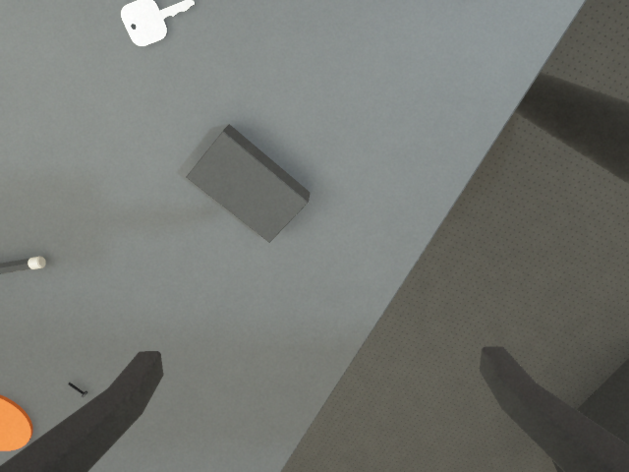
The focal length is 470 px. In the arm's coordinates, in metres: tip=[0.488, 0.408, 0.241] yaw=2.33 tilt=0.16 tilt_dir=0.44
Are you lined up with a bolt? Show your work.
Bolt: pixel (81, 391)
Going straight down, the gripper lands at: (333, 149)
Gap right in the picture ~ -0.268 m
Gap up in the picture ~ -0.259 m
Picture right, in the arm's axes = (cos(yaw), sin(yaw)) = (cos(2.33), sin(2.33)) = (-0.688, 0.725)
Picture up, in the arm's axes = (-sin(yaw), cos(yaw)) = (-0.725, -0.688)
Move = gap right * picture right + gap up * picture up = -0.268 * (-0.688, 0.725) + (-0.259) * (-0.725, -0.688) = (0.372, -0.016) m
Target = tip + move = (0.488, 0.408) + (0.372, -0.016) = (0.860, 0.392) m
Length of the move = sqrt(0.372**2 + (-0.016)**2) = 0.372 m
Lined up (within 0.02 m)? 0.372 >= 0.02, so no
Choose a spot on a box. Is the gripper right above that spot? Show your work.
Box: pixel (249, 184)
Going straight down, the gripper lands at: (333, 149)
Gap right in the picture ~ -0.065 m
Gap up in the picture ~ -0.020 m
Picture right, in the arm's axes = (cos(yaw), sin(yaw)) = (cos(2.33), sin(2.33)) = (-0.688, 0.725)
Picture up, in the arm's axes = (-sin(yaw), cos(yaw)) = (-0.725, -0.688)
Move = gap right * picture right + gap up * picture up = -0.065 * (-0.688, 0.725) + (-0.020) * (-0.725, -0.688) = (0.059, -0.033) m
Target = tip + move = (0.488, 0.408) + (0.059, -0.033) = (0.547, 0.375) m
Length of the move = sqrt(0.059**2 + (-0.033)**2) = 0.068 m
Lined up (within 0.02 m)? 0.068 >= 0.02, so no
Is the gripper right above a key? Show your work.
Key: pixel (149, 20)
Going straight down, the gripper lands at: (333, 149)
Gap right in the picture ~ -0.130 m
Gap up in the picture ~ 0.096 m
Picture right, in the arm's axes = (cos(yaw), sin(yaw)) = (cos(2.33), sin(2.33)) = (-0.688, 0.725)
Picture up, in the arm's axes = (-sin(yaw), cos(yaw)) = (-0.725, -0.688)
Move = gap right * picture right + gap up * picture up = -0.130 * (-0.688, 0.725) + 0.096 * (-0.725, -0.688) = (0.020, -0.160) m
Target = tip + move = (0.488, 0.408) + (0.020, -0.160) = (0.508, 0.248) m
Length of the move = sqrt(0.020**2 + (-0.160)**2) = 0.161 m
Lined up (within 0.02 m)? 0.161 >= 0.02, so no
